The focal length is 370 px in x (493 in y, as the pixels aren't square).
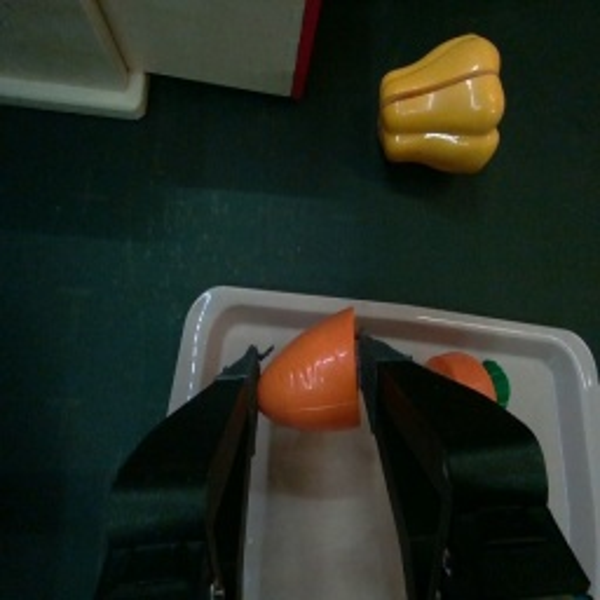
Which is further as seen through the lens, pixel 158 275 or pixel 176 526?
pixel 158 275

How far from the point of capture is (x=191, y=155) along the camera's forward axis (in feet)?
0.657

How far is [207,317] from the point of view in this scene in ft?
0.568

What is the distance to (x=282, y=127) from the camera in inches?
8.20

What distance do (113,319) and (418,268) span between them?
161mm

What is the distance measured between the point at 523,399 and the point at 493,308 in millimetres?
40

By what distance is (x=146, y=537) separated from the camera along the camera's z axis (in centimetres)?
6.9

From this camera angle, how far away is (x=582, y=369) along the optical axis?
19.3cm

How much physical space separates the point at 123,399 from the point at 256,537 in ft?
0.270

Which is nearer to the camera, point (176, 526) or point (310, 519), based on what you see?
point (176, 526)

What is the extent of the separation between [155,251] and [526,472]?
0.174 metres

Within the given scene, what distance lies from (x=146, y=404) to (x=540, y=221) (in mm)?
233

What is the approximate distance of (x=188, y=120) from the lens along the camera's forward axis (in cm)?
20.4

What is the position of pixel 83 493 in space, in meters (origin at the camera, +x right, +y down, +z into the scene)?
(-0.104, 0.068, 0.173)

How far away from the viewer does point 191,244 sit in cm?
19.2

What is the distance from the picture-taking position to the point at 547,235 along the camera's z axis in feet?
0.706

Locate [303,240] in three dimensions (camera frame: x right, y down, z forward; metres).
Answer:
(0.001, -0.025, 0.198)

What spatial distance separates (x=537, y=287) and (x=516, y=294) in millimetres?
14

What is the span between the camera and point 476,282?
20.4cm

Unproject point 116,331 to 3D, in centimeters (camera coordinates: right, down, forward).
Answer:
(-9.3, 1.1, 18.3)
